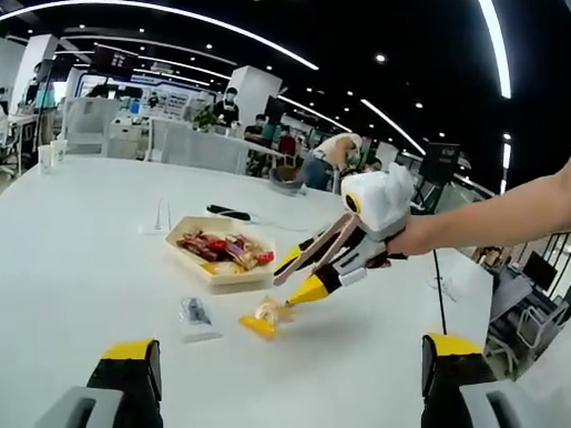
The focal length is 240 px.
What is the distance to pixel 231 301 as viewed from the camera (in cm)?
32.5

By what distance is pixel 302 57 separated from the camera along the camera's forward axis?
3603 mm

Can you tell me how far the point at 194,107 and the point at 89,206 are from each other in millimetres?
6112

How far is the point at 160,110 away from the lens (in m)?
5.125

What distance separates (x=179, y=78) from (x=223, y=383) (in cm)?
708.2

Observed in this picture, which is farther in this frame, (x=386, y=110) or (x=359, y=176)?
(x=386, y=110)

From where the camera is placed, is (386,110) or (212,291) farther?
(386,110)

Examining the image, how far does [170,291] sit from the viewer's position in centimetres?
29.4

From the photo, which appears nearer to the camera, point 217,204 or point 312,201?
point 217,204

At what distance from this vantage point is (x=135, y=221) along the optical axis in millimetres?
426

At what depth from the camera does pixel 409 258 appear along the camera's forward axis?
0.813m

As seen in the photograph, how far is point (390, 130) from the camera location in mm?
5388

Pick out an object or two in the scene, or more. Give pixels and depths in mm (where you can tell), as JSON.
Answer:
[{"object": "snack", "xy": [265, 317], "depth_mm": 296}, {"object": "bench", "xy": [60, 247]}]

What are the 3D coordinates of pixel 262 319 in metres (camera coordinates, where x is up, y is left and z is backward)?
(-0.142, 0.032, -0.293)

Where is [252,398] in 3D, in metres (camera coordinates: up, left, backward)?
(-0.189, 0.035, -0.186)

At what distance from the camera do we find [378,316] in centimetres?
40.0

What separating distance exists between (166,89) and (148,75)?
81.6 cm

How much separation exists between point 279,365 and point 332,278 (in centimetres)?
12.5
